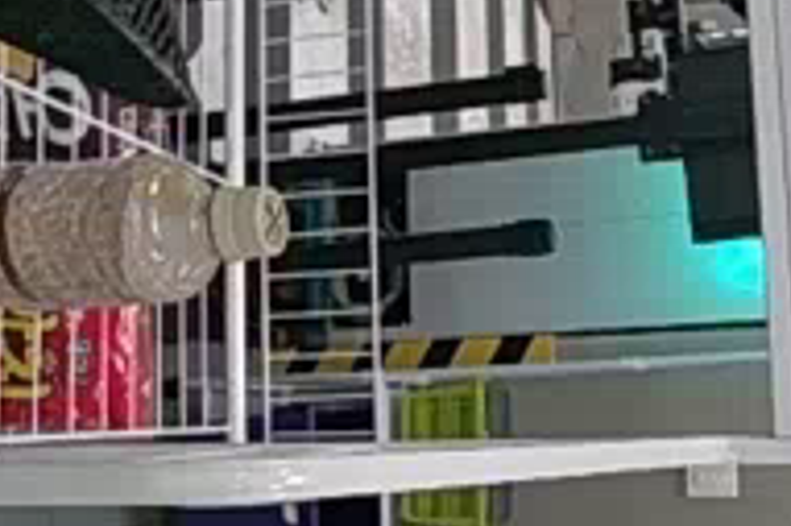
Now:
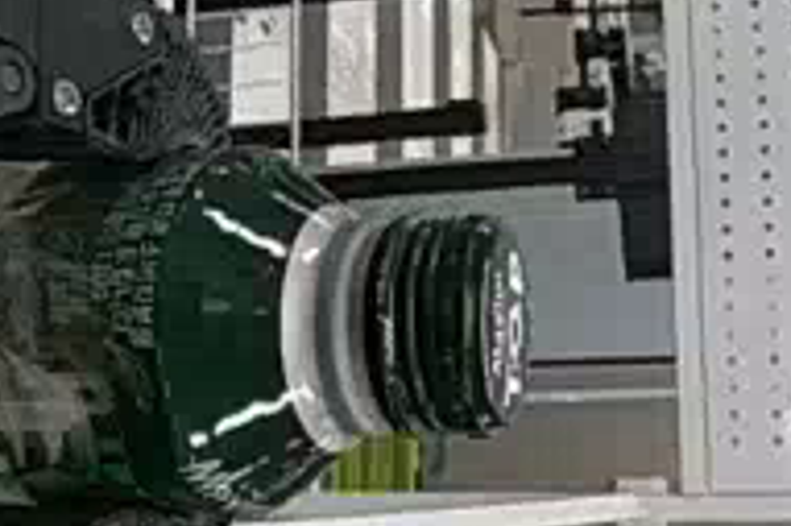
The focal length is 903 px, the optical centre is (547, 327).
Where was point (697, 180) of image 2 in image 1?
[785, 114]
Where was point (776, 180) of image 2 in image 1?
out of view
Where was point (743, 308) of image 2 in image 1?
out of view
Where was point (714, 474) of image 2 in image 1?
out of view
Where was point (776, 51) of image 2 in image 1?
out of view
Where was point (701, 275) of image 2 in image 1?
out of view
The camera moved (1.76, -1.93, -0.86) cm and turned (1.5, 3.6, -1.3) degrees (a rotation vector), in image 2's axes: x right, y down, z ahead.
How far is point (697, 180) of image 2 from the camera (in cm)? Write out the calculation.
In image 1: (785, 114)
Lens distortion: small
Without the rotation = (785, 114) rotated by (-1.5, -3.6, 1.3) degrees = (728, 146)
Shift in y = 146 - 180 = -34 px
Pixels from centre = 146 - 327 = -181 px
Depth = (focal length · move down - pixels from centre · move ahead) / shift = (903 · (-1.93) - (-181) · (-0.86)) / (-34) = (-1742.79 - 155.66) / (-34) = -1898.45 / (-34) = 55.8 cm
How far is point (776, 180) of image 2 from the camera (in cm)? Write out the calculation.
In image 1: out of view, so can't triangulate
Estimated depth ≈ 54.6 cm
